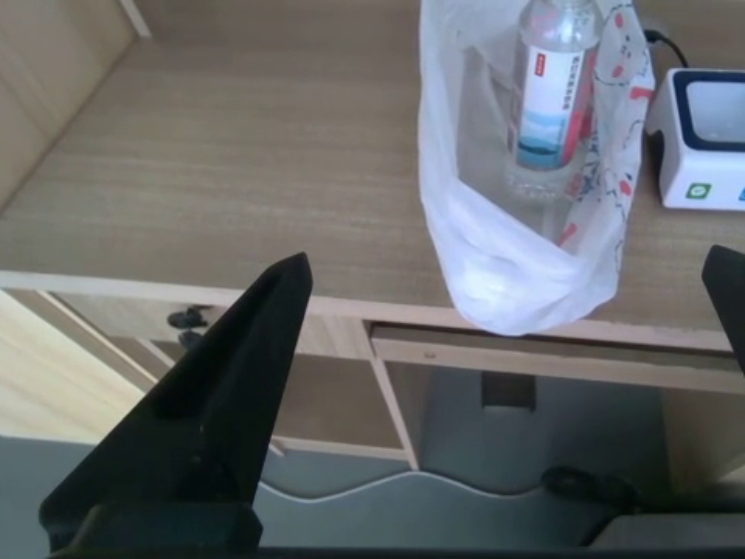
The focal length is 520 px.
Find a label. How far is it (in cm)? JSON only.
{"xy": [553, 75], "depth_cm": 32.7}
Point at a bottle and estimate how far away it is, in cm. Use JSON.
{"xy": [536, 129], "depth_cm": 36.5}
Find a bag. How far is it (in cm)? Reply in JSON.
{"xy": [528, 281], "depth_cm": 30.1}
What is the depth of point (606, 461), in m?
0.978
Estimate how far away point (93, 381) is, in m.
0.653
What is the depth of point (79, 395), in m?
0.714
